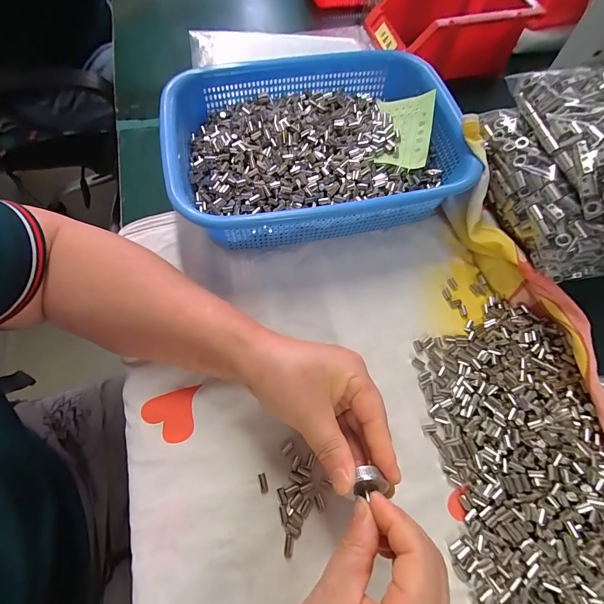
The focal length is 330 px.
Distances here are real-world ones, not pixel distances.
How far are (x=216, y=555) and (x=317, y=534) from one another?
0.07 metres

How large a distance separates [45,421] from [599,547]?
0.53 m

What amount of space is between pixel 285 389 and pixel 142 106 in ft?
1.37

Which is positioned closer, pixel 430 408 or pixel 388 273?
pixel 430 408

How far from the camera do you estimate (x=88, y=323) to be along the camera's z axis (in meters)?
0.26

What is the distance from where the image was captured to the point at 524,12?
0.39 meters

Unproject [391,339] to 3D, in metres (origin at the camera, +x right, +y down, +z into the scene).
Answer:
(0.082, 0.035, 0.305)

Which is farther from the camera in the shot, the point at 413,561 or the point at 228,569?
the point at 228,569

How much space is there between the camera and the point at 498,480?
0.824 feet

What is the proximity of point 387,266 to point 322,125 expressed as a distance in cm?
16.2

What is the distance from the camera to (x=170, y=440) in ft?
0.86

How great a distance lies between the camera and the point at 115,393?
0.43 metres

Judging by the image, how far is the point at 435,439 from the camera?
0.27 metres

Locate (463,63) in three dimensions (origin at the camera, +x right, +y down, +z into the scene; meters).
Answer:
(0.207, -0.305, 0.428)

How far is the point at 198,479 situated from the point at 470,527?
0.21 meters

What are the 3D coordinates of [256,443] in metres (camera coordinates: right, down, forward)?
(-0.036, 0.113, 0.266)

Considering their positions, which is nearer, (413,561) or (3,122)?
(413,561)

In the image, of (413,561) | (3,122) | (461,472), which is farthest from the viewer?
(3,122)

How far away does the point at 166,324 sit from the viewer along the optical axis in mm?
235

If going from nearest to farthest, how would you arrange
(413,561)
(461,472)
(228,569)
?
(413,561) → (228,569) → (461,472)

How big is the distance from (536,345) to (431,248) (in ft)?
0.42

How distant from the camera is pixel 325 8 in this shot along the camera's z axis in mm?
552

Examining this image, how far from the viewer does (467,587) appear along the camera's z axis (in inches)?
9.10
